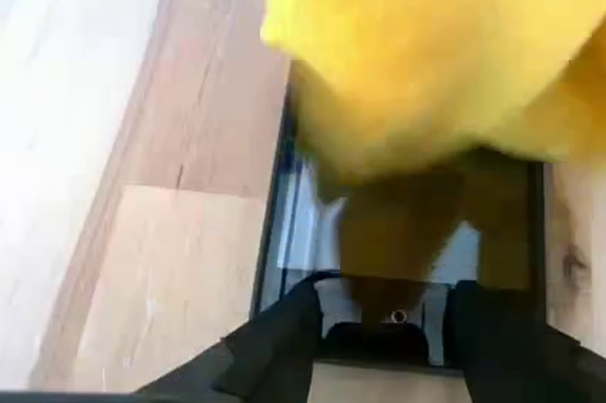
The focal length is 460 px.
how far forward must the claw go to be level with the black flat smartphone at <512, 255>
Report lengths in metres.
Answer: roughly 0.02 m
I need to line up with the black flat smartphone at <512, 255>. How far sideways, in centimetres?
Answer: right 4 cm
